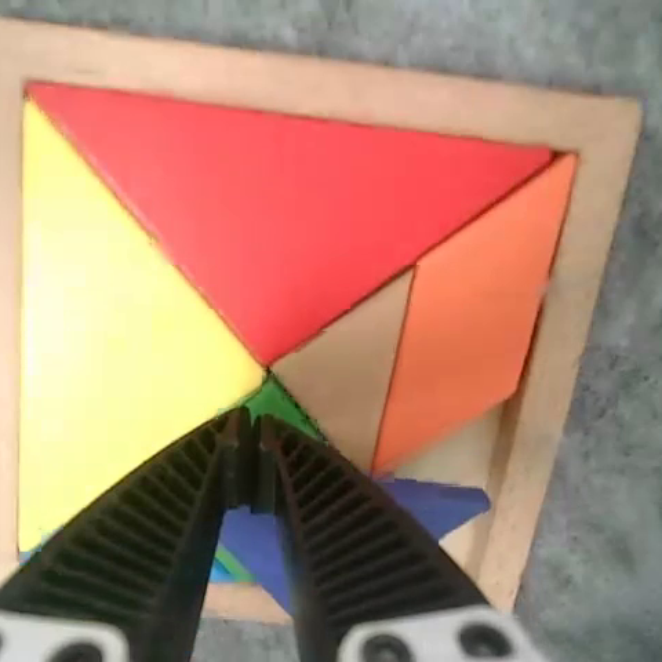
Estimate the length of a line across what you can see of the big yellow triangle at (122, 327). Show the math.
Actual size: about 4.3 cm
Endpoints: (21, 326), (231, 329)
Size in pixels = sqrt((231 - 21)^2 + (329 - 326)^2) = 210 px
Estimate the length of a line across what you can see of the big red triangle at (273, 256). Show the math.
Actual size: about 4.8 cm
Endpoints: (259, 361), (292, 116)
Size in pixels = sqrt((292 - 259)^2 + (361 - 116)^2) = 247 px
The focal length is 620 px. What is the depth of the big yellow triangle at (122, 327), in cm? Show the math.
Distance from the camera = focal length * actual size / size in pixels = 620 * 4.3 / 210 = 12.7 cm
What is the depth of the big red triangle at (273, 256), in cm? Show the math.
Distance from the camera = focal length * actual size / size in pixels = 620 * 4.8 / 247 = 12.0 cm
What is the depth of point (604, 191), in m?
0.118
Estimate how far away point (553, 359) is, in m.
0.127
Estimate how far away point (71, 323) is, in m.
0.128
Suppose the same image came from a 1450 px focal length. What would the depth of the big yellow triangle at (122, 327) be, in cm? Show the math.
Distance from the camera = focal length * actual size / size in pixels = 1450 * 4.3 / 210 = 29.7 cm
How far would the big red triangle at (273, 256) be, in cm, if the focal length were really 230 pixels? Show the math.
Distance from the camera = focal length * actual size / size in pixels = 230 * 4.8 / 247 = 4.5 cm
